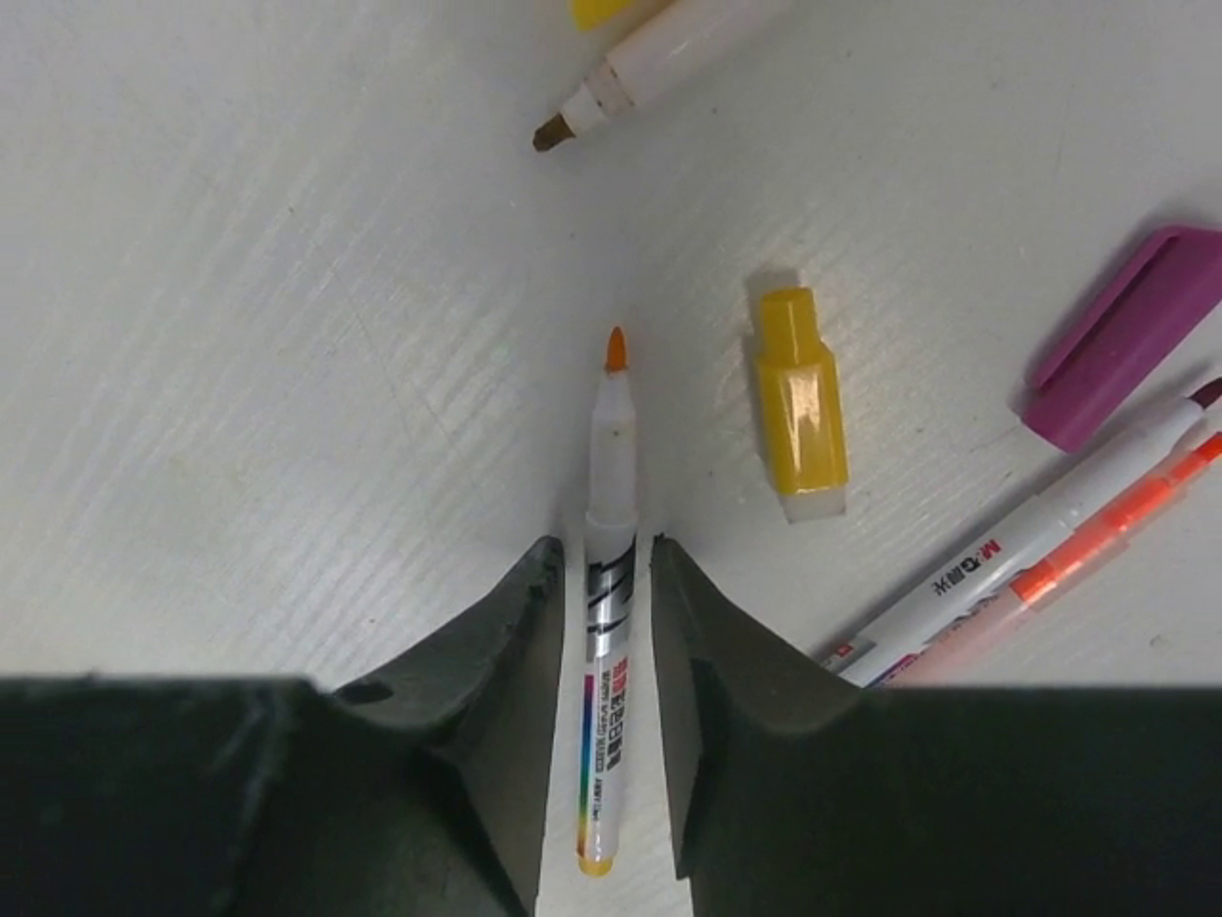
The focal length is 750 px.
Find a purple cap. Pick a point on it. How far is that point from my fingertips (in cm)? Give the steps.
Where the fingertips would meet: at (606, 552), depth ≈ 14.9 cm
Purple cap: at (1169, 287), depth ≈ 11.8 cm
Forward = object depth − fingertip depth = 11.8 − 14.9 = -3.1 cm
Right of the fingertips ≈ 9.0 cm
Down from the fingertips ≈ -4.6 cm
Distance = √(forward² + right² + down²) = √((-3.1)² + 9.0² + (-4.6)²) = 10.6 cm
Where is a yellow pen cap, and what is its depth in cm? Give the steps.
Location: (795, 363)
Edges: (762, 408), (838, 399)
Size in pixels = √((838 − 762)² + (408 − 399)²) = 77 px
Real size ≈ 1.3 cm
Depth = focal length × real size ÷ size in pixels = 750 × 1.3 ÷ 77 = 12.7 cm
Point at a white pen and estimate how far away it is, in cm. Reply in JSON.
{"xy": [613, 430], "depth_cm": 13.7}
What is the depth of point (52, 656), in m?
0.17
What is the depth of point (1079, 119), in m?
0.11
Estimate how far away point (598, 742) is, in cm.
16.4
